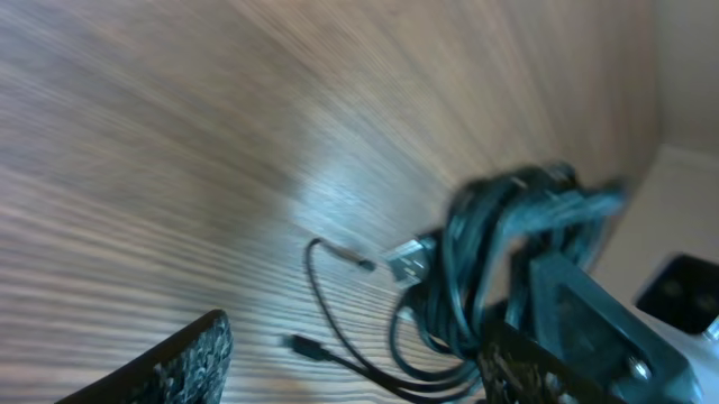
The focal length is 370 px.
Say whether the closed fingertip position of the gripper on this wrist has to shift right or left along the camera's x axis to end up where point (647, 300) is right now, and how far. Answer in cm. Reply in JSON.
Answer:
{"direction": "right", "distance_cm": 16.4}

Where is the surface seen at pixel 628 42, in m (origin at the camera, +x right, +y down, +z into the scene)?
(0.369, -0.222, 0.495)

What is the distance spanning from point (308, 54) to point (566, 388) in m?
0.214

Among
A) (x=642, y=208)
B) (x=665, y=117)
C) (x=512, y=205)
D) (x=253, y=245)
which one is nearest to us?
(x=512, y=205)

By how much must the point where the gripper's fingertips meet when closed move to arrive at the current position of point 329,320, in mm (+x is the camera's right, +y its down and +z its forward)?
(-26, 69, 224)

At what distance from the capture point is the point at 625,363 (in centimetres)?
15.0

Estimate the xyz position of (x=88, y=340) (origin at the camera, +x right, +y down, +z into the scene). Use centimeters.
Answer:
(-15.3, 7.7, 20.2)

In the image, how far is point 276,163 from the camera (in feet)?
0.775

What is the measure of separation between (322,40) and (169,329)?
0.677ft

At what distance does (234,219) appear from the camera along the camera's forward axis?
231mm

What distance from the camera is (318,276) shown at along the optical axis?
29.3cm

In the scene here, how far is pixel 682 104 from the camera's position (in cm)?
65.5

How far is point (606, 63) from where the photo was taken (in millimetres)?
478

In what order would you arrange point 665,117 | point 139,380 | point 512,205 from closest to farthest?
1. point 139,380
2. point 512,205
3. point 665,117

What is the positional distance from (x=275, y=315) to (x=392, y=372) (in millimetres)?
200

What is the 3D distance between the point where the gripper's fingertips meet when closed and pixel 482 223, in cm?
7.5

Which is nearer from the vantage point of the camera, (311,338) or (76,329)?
(76,329)

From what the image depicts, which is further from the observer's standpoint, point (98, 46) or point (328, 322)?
point (328, 322)

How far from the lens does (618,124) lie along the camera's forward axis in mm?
577

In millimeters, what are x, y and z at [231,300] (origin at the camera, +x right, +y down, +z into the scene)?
(-88, 67, 251)

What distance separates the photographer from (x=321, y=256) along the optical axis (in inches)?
11.31

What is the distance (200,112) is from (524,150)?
358mm

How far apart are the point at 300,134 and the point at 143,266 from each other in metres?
0.122

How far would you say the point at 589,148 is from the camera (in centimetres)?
53.9

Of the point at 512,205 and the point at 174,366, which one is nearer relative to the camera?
the point at 174,366

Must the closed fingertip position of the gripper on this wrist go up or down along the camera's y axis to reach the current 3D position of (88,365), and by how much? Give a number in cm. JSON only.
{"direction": "down", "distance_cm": 6.0}

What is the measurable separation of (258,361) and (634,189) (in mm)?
824
